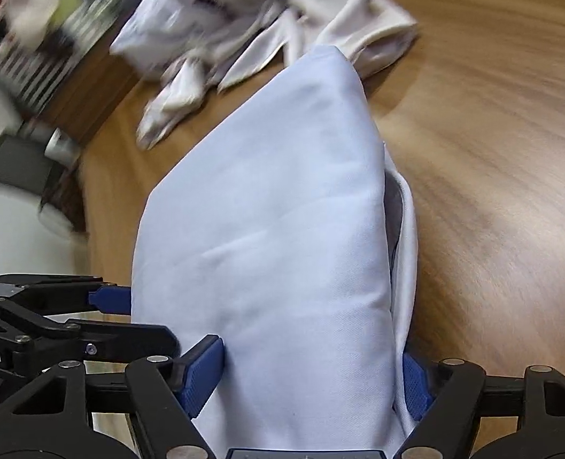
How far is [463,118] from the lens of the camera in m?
0.239

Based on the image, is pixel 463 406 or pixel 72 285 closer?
pixel 463 406

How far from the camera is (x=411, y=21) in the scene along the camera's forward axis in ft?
0.979

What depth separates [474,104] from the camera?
0.239 m

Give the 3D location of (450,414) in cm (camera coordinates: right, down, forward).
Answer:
(3.1, 3.4, 6.3)

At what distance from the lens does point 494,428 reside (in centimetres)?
13.4

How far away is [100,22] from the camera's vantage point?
71.1 cm

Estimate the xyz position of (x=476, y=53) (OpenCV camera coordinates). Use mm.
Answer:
(147, -137, 260)

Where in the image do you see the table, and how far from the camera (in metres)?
(552,140), 0.192 metres

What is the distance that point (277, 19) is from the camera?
434 millimetres

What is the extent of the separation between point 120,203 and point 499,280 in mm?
458

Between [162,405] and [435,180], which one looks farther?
[435,180]

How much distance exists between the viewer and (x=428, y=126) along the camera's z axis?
10.02 inches

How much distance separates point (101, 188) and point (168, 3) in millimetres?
301

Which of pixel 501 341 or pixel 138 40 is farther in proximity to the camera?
pixel 138 40

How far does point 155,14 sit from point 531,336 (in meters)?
0.616

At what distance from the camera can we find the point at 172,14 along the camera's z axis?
1.684 feet

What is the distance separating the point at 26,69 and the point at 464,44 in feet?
2.765
